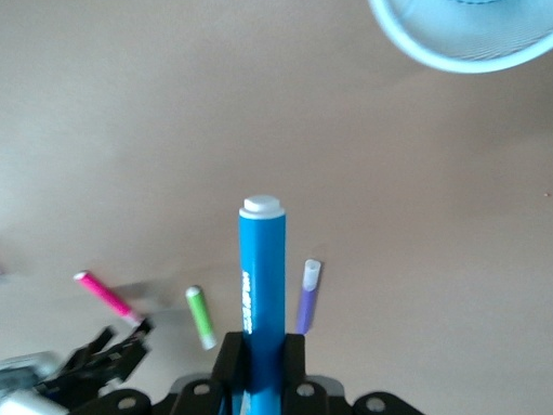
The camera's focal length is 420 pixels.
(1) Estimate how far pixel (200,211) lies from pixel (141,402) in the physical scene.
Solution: About 0.355 metres
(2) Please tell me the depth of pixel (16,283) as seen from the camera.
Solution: About 0.806 metres
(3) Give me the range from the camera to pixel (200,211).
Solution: About 0.461 metres
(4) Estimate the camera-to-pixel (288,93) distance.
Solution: About 0.329 metres
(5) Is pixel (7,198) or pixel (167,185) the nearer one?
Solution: Pixel (167,185)
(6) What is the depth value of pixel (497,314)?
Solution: About 0.382 metres
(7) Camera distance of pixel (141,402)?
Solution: About 0.112 metres
